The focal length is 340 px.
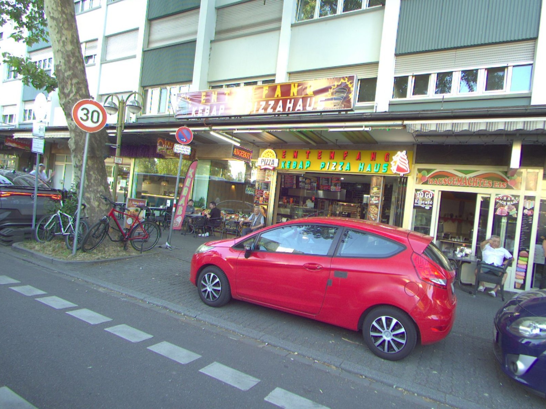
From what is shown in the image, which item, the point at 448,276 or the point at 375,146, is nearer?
the point at 448,276

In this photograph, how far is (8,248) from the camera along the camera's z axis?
23.9 ft

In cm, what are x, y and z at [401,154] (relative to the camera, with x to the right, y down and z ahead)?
(351, -130, 914)

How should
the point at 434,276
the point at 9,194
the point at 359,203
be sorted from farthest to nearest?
the point at 359,203 > the point at 9,194 > the point at 434,276

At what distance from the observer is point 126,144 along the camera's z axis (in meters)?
15.4

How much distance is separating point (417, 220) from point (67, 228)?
8431 mm

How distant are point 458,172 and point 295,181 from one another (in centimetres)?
718

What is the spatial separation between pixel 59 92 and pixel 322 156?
681 cm

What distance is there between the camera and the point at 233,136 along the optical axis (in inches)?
427

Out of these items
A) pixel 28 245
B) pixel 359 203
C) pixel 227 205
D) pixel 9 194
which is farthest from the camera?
pixel 359 203

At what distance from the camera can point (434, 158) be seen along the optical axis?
8786mm

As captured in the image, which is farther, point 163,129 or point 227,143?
point 227,143

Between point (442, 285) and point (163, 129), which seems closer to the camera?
point (442, 285)

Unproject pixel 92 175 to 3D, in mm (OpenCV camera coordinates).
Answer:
(-3744, -584, 7130)

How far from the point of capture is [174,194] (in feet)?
65.3

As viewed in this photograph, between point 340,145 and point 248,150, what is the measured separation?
2.98m

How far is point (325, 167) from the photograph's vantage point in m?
10.3

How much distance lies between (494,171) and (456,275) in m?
5.53

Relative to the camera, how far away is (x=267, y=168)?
1137 centimetres

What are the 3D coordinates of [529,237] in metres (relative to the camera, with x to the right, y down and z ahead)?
(5.97, 0.73, 7.65)

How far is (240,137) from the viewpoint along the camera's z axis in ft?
36.4

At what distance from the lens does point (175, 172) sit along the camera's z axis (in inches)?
859

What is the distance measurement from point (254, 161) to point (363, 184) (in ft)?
20.6
